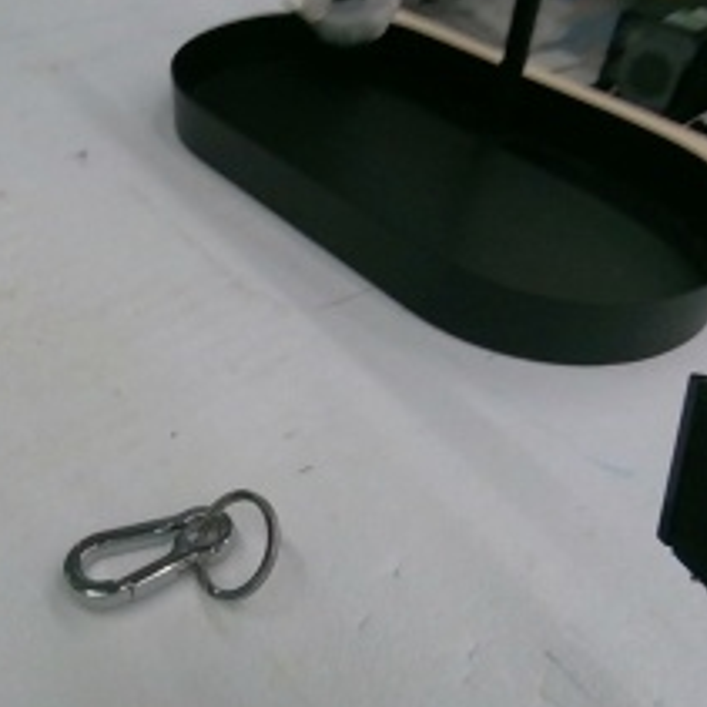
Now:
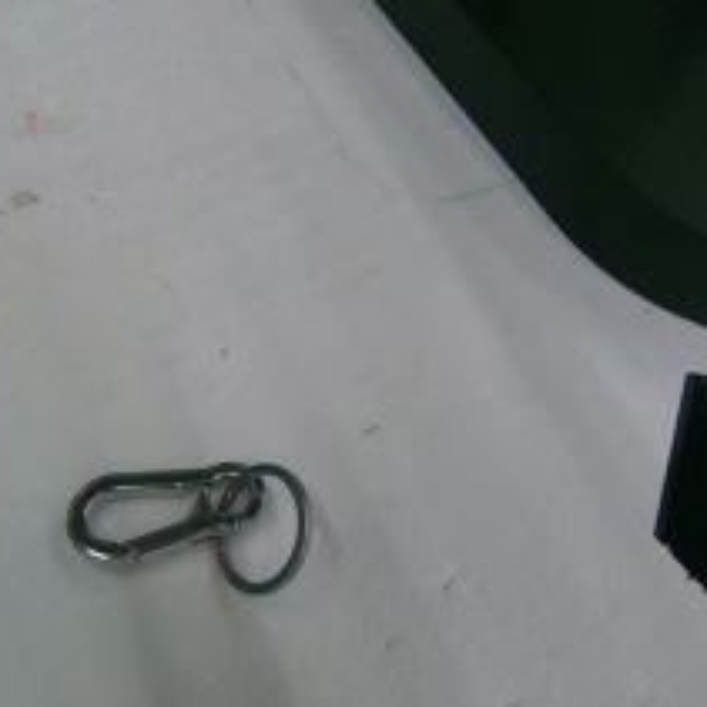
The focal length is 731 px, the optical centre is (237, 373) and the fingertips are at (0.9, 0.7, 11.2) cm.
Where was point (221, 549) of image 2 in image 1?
[201, 575]
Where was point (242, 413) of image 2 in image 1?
[198, 475]
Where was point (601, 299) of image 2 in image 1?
[456, 355]
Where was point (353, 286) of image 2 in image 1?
[267, 372]
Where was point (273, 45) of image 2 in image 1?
[167, 223]
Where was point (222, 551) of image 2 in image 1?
[203, 576]
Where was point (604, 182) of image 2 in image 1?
[437, 267]
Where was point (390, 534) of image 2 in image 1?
[340, 540]
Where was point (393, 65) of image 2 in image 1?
[262, 226]
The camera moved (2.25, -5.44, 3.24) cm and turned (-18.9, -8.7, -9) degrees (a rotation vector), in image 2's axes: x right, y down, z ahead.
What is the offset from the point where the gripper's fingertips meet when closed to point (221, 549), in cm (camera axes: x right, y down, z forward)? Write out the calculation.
Match in image 1: (201, 575)
Lens distortion: small
Corrected for the turn = (201, 575) rotated by (18.9, 8.7, 9) degrees = (301, 330)
Disparity in y = 330 - 549 = -219 px
Pixels from centre = 330 - 373 = -43 px
Depth = (focal length * move down - pixels from centre * move ahead) / disparity = (731 * (-5.44) - (-43) * 3.24) / (-219) = (-3976.64 - (-139.32)) / (-219) = -3837.32 / (-219) = 17.5 cm
Right of the camera = (x - centre x) * depth / focal length = (221 - 237) * 17.5 / 731 = -0.4 cm
Down from the camera = (y - centre y) * depth / focal length = (549 - 373) * 17.5 / 731 = 4.2 cm
From the fingertips = (right, down, depth) - fingertips = (-0.4, 4.2, 17.5) - (0.9, 0.7, 11.2) = (-1.3, 3.5, 6.3) cm
Between the fingers? no
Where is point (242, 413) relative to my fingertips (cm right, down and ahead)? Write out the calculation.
Match in image 1: (198, 475)
Lens distortion: small
Corrected for the turn = (198, 475) rotated by (18.9, 8.7, 9) degrees = (314, 233)
Disparity in y = 233 - 413 = -180 px
Pixels from centre = 233 - 373 = -140 px
Depth = (focal length * move down - pixels from centre * move ahead) / disparity = (731 * (-5.44) - (-140) * 3.24) / (-180) = (-3976.64 - (-453.6)) / (-180) = -3523.04 / (-180) = 19.6 cm
Right of the camera = (x - centre x) * depth / focal length = (242 - 237) * 19.6 / 731 = 0.1 cm
Down from the camera = (y - centre y) * depth / focal length = (413 - 373) * 19.6 / 731 = 1.1 cm
From the fingertips = (right, down, depth) - fingertips = (0.1, 1.1, 19.6) - (0.9, 0.7, 11.2) = (-0.8, 0.4, 8.4) cm
Between the fingers? no
